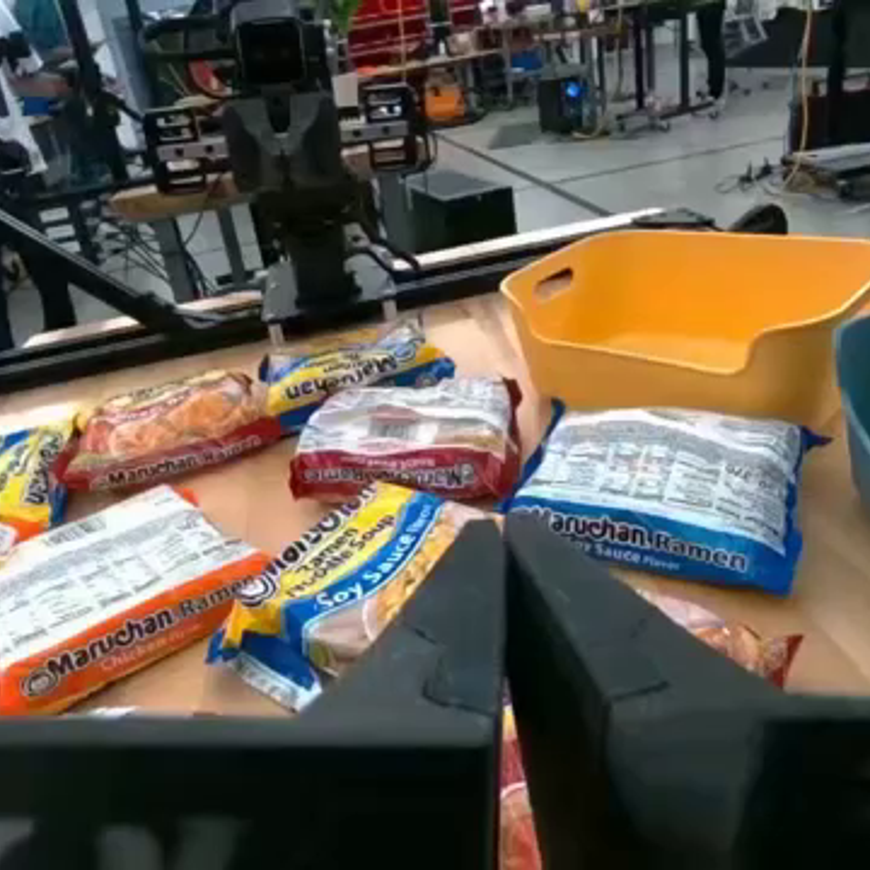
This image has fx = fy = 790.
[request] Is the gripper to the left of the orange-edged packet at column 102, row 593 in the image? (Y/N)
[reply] N
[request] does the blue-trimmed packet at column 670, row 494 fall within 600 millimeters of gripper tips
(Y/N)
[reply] Y
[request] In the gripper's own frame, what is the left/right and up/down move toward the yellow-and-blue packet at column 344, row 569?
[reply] Left 42 millimeters and down 118 millimeters
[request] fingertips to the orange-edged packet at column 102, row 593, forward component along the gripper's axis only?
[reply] Roughly 204 millimeters
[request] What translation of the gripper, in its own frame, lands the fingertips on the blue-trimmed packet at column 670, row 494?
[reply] Right 102 millimeters, down 90 millimeters and forward 220 millimeters
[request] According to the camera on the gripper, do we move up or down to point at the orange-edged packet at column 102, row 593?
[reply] Down
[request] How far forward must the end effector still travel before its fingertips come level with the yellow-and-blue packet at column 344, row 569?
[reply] Roughly 203 millimeters
